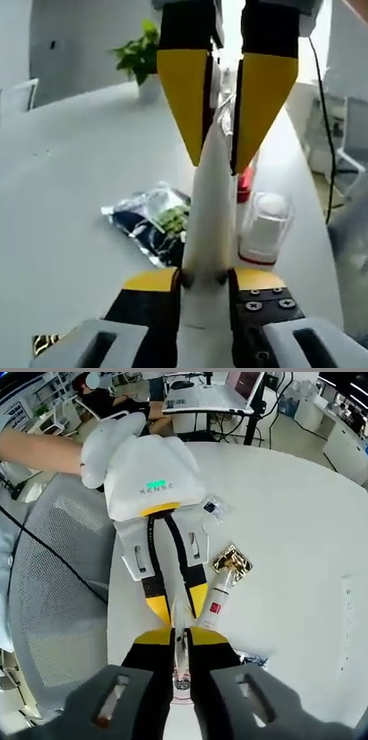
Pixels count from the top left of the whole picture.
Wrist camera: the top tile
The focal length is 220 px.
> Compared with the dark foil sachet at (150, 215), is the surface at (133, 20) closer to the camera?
nope
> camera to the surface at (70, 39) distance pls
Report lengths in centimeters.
~203.9 centimeters
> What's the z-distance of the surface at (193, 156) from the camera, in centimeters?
~8.7 centimeters
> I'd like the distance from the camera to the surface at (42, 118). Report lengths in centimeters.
~73.1 centimeters
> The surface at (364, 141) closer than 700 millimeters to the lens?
nope
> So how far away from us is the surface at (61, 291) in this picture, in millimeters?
~186 millimeters
